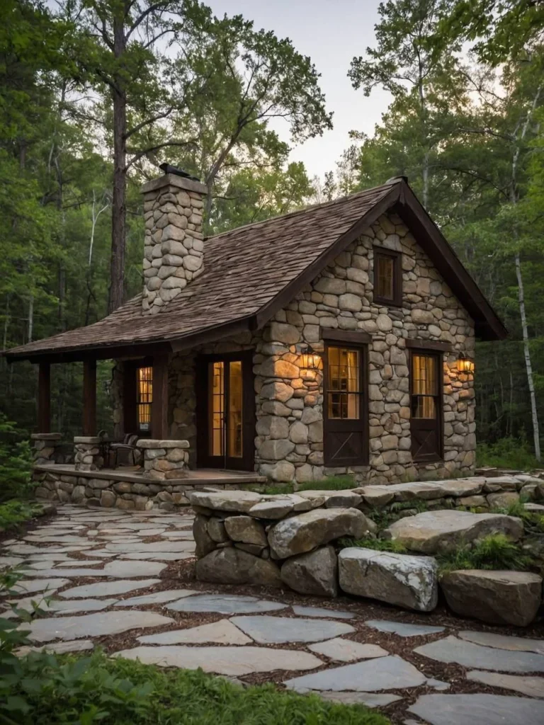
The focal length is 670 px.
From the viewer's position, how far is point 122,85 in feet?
57.7

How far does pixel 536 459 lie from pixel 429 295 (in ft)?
19.1

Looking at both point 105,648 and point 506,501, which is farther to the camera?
point 506,501

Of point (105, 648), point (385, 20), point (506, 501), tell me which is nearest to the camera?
point (105, 648)

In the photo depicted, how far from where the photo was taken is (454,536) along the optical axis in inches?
181

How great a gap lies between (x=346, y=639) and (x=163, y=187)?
10344 mm

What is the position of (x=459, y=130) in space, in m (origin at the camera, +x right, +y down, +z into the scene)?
(5.88, -7.28, 20.95)

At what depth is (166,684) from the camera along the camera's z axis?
2.85 metres

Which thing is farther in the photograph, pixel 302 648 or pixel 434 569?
pixel 434 569

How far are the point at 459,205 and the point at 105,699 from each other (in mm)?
24833

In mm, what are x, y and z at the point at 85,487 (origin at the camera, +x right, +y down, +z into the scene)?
(-3059, 2049, 10938)

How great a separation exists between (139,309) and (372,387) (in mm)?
4952

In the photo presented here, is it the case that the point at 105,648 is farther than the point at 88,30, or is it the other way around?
the point at 88,30

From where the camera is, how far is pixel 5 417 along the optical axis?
7387mm

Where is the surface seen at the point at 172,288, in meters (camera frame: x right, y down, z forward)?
(-1.86, -1.38, 12.47)

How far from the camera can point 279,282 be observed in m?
10.0

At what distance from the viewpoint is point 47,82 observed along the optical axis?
1800 centimetres

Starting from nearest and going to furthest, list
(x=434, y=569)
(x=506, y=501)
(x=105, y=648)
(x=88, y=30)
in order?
(x=105, y=648)
(x=434, y=569)
(x=506, y=501)
(x=88, y=30)

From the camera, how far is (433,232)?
12508 mm

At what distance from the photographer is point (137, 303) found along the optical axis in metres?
14.0

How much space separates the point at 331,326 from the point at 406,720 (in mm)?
8600

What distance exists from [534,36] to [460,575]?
8078 mm

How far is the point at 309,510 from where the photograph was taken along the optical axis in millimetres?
5078
